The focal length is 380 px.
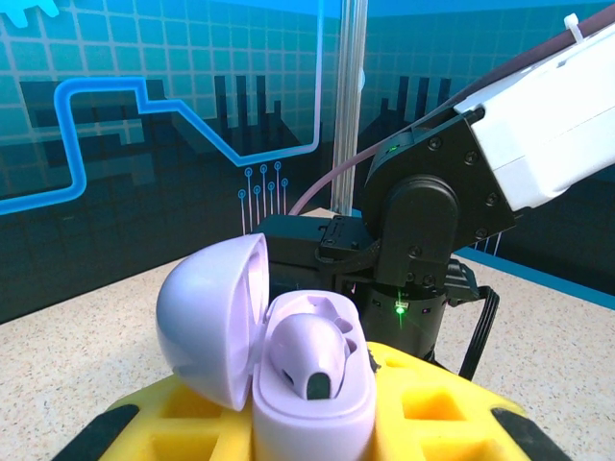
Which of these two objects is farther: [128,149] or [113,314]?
[128,149]

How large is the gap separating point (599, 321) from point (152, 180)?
26.76 inches

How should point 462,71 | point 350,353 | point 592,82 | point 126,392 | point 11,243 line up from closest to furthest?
1. point 350,353
2. point 592,82
3. point 126,392
4. point 11,243
5. point 462,71

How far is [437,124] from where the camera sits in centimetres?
19.9

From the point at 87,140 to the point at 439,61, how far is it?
1.957ft

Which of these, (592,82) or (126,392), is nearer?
(592,82)

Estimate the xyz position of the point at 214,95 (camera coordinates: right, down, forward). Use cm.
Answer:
(-15.3, -22.1, 61.4)

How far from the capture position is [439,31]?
2.180ft

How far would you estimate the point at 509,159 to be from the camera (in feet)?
0.545

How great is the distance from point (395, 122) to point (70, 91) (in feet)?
1.879

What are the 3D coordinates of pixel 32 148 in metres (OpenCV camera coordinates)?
(-0.340, -0.101, 0.457)

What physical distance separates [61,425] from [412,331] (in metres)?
0.345

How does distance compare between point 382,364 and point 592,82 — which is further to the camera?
point 592,82

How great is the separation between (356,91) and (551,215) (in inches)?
17.54

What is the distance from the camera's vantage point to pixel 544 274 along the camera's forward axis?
641 mm

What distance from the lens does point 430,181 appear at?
17.0 centimetres

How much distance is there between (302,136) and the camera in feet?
2.569

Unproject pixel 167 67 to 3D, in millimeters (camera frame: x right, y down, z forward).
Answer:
(-206, -239, 547)

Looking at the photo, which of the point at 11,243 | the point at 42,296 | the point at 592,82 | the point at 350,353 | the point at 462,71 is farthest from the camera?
the point at 462,71

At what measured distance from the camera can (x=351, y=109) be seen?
81.5 centimetres

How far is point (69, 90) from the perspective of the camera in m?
0.468

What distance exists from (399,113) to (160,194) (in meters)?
0.490

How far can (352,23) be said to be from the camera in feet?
2.454
